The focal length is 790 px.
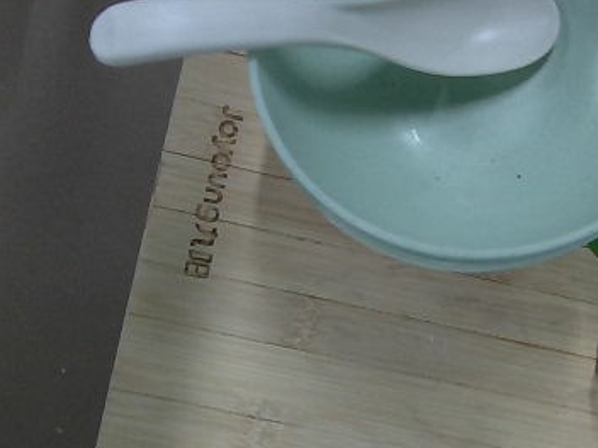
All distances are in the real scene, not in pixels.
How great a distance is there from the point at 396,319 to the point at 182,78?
0.132m

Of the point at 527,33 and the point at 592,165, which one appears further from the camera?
the point at 527,33

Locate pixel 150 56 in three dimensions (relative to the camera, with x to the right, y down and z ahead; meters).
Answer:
(-0.040, -0.046, 0.220)

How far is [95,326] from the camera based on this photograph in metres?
0.337

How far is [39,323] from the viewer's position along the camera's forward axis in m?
0.338

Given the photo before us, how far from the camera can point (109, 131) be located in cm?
33.8

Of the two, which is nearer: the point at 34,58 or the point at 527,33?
the point at 527,33

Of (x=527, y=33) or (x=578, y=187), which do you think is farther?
(x=527, y=33)

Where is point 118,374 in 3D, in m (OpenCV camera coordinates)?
(-0.073, 0.061, 0.328)

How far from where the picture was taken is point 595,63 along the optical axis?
252 millimetres

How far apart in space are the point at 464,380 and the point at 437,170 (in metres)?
0.105

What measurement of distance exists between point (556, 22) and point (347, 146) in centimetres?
8.4

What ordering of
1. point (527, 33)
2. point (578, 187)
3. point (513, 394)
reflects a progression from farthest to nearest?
point (513, 394) > point (527, 33) > point (578, 187)

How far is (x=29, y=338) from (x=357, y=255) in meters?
0.140

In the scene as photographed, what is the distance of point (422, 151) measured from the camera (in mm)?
266

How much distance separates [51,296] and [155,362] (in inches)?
2.06

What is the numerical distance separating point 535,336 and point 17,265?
21.8cm

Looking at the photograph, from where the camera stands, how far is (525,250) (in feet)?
0.668

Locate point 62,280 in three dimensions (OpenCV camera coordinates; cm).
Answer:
(-9.8, 2.4, 33.8)

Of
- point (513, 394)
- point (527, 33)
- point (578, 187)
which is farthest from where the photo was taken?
point (513, 394)

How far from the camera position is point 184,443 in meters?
0.327

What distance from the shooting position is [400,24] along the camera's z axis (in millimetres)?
251

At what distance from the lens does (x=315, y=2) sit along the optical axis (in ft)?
0.761
